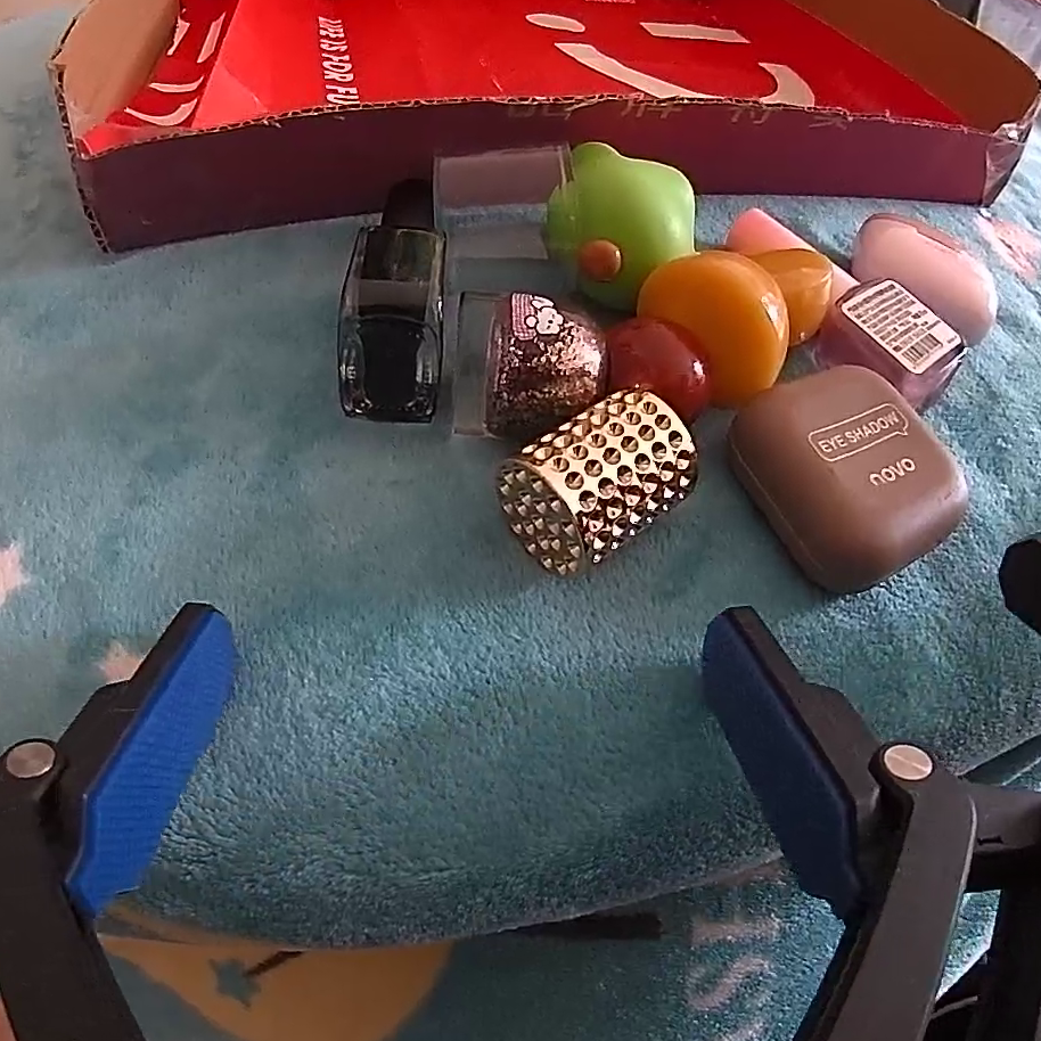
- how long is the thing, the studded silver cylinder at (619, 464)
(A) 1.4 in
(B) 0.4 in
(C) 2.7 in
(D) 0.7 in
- A
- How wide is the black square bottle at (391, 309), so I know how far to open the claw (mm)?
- 19 mm.
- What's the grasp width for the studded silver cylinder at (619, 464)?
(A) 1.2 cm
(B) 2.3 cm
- B
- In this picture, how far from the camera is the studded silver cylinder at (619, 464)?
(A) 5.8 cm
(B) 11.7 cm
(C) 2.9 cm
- B
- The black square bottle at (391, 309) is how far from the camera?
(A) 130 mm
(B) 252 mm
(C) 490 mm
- A
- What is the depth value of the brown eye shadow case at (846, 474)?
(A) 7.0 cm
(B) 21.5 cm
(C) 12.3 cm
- C
